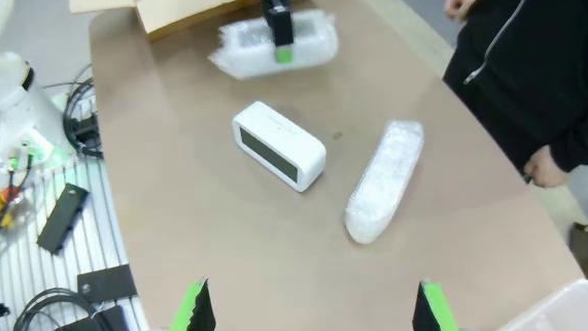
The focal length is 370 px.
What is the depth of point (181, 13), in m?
0.57
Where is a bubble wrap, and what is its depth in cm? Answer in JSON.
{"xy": [377, 196], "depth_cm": 43.2}
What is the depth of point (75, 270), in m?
0.61
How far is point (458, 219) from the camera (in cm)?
50.0
